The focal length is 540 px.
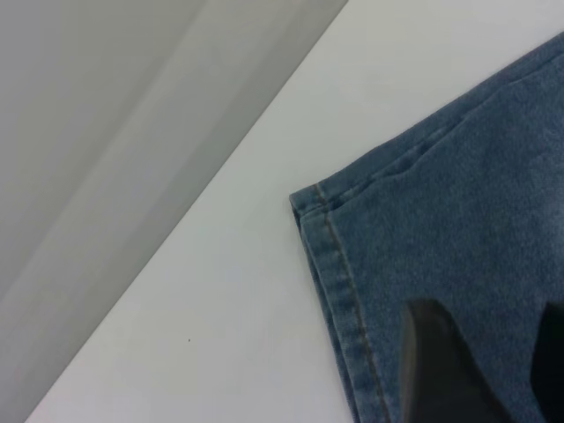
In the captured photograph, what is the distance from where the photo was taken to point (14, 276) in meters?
0.369

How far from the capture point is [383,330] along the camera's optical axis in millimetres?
278

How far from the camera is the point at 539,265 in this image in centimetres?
25.8

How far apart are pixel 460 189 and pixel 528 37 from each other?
92 millimetres

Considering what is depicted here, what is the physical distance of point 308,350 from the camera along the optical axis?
0.968ft

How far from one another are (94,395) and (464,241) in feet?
0.788

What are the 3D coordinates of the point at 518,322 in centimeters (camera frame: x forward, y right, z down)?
(25.6, 10.8, 4.9)

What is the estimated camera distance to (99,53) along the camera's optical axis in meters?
0.317

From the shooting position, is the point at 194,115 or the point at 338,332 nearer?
the point at 338,332

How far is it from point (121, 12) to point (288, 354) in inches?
8.50

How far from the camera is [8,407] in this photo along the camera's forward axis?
379mm

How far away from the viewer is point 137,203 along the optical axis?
14.44 inches

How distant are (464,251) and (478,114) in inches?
2.86

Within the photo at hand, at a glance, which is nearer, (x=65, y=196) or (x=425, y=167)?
(x=425, y=167)

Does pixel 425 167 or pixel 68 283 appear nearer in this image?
pixel 425 167

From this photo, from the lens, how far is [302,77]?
0.341m

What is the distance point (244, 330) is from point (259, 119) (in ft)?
0.437

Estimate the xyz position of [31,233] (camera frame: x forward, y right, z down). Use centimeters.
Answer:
(36.3, -17.1, 1.0)

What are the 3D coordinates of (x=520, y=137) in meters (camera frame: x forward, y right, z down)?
(0.273, 0.116, -0.041)

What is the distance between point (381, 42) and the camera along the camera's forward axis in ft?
1.063

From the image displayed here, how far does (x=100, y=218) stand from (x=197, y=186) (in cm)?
7.2
